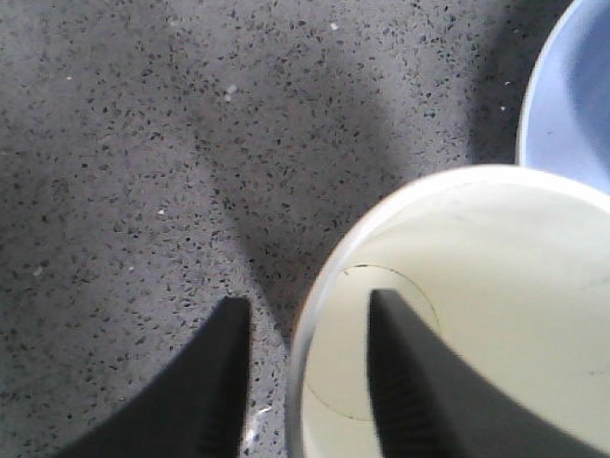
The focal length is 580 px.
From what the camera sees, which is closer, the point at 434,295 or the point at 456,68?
the point at 434,295

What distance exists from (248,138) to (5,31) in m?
0.107

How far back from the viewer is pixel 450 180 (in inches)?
4.49

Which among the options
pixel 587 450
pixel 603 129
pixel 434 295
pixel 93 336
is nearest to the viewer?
pixel 587 450

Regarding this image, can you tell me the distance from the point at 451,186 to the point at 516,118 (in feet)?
0.510

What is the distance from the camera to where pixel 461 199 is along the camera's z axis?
129 millimetres

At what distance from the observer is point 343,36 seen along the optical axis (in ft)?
0.812

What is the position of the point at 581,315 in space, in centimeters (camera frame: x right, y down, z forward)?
(6.6, 2.1, 14.2)

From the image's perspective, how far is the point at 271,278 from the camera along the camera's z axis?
23.3 cm

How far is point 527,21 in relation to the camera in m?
0.257

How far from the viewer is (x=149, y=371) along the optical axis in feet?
0.733

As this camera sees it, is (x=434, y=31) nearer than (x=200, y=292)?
No

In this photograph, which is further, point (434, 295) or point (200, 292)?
point (200, 292)

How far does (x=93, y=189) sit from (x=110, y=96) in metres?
0.039

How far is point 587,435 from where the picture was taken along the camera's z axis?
0.462ft

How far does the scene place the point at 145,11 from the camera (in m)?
0.239

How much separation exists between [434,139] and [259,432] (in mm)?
137

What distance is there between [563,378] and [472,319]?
37 millimetres

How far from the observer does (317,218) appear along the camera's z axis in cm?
23.8

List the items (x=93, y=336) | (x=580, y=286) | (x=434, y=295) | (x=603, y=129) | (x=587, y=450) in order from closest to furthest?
(x=587, y=450), (x=580, y=286), (x=434, y=295), (x=93, y=336), (x=603, y=129)

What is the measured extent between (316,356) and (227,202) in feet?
0.235

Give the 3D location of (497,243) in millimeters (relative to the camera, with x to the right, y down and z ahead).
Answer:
(49, 4, 150)

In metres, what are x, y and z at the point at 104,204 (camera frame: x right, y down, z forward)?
(-0.079, -0.010, 0.229)
